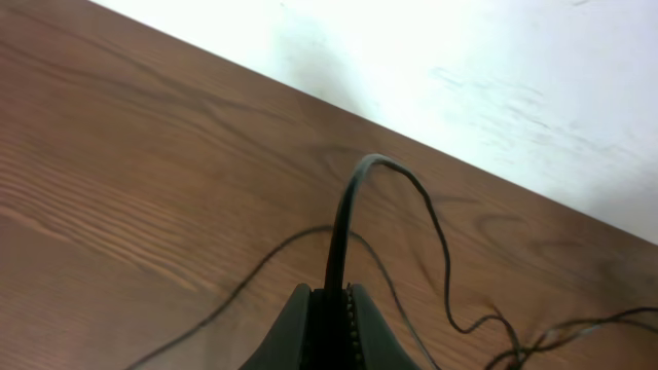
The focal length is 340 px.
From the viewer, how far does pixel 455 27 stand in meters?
0.40

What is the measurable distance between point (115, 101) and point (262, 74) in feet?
0.74

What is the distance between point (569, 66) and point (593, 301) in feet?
1.27

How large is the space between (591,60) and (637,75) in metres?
0.05

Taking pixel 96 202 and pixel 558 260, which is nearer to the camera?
pixel 96 202

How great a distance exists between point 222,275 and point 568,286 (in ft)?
1.75

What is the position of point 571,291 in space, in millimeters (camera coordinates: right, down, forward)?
(385, 171, 532)

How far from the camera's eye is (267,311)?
0.42 meters

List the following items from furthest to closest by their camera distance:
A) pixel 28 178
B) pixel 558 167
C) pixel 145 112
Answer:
pixel 558 167, pixel 145 112, pixel 28 178

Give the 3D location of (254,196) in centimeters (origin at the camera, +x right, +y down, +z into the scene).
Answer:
(-11.0, 1.6, 47.5)

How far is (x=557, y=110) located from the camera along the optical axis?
44.5 centimetres

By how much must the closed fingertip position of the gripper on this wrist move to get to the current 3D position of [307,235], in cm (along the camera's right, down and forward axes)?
(-3.2, 3.7, 37.5)

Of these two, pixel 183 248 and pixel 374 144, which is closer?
pixel 183 248

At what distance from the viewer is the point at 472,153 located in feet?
1.86

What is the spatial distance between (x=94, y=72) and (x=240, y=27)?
230 millimetres

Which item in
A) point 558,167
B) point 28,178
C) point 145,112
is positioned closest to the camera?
point 28,178

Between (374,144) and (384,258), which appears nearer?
(384,258)

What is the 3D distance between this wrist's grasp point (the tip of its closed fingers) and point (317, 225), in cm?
38.5

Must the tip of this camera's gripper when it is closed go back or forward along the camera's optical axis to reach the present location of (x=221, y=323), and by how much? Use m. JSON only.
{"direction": "forward", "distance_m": 0.305}

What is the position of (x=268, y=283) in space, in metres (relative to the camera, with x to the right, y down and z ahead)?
(-0.081, 0.127, 0.432)

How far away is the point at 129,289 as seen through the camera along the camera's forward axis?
392 millimetres

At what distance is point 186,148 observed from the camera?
0.48m

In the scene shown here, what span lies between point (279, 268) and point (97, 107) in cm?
35.0

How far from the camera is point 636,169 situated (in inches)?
19.11

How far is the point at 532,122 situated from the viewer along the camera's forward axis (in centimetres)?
47.5

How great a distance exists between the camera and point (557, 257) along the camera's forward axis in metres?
0.55

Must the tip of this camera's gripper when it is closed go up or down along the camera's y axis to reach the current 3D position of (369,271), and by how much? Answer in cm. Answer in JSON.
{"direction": "down", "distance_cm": 8.8}
